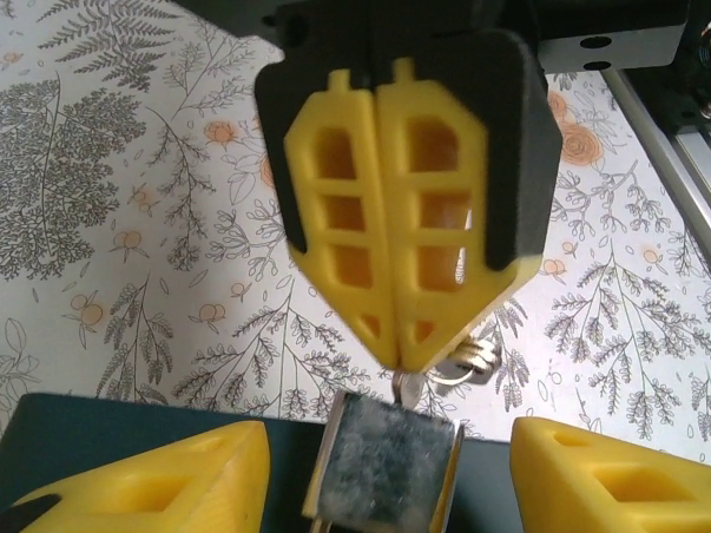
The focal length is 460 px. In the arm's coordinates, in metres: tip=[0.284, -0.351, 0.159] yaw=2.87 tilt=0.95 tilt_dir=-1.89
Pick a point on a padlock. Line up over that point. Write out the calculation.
Padlock: at (380, 476)
Going straight down, the gripper lands at: (389, 441)
Error right in the picture: about -0.002 m
Error up in the picture: about -0.007 m
Picture right, in the arm's axes = (cos(yaw), sin(yaw)) = (cos(2.87), sin(2.87)) = (-0.963, 0.268)
Picture up, in the arm's axes = (-sin(yaw), cos(yaw)) = (-0.268, -0.963)
Move = error right * picture right + error up * picture up = -0.002 * (-0.963, 0.268) + (-0.007) * (-0.268, -0.963) = (0.004, 0.006) m
Target = tip + move = (0.284, -0.351) + (0.004, 0.006) = (0.288, -0.345) m
Length of the move = sqrt(0.004^2 + 0.006^2) = 0.007 m
Lined up to begin with (within 0.02 m)? 0.007 < 0.02, so yes
